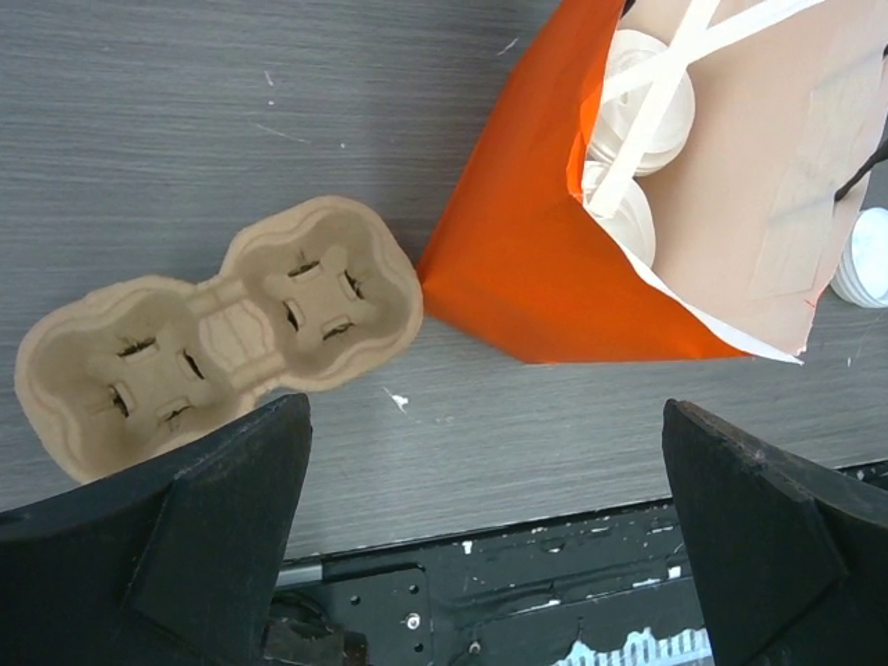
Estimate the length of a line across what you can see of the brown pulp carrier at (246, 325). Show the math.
Actual span ≈ 21.3 cm
Endpoints: (28, 418), (407, 257)
Span in the image = √((407 - 28)² + (418 - 257)²) = 412 px
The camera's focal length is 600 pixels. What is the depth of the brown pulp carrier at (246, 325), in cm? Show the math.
Distance = focal length · actual span / span in the image = 600 · 21.3 / 412 = 31.0 cm
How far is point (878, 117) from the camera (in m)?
0.234
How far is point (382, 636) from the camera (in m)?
0.409
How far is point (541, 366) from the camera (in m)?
0.467
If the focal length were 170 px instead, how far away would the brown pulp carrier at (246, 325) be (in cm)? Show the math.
Distance = focal length · actual span / span in the image = 170 · 21.3 / 412 = 8.8 cm
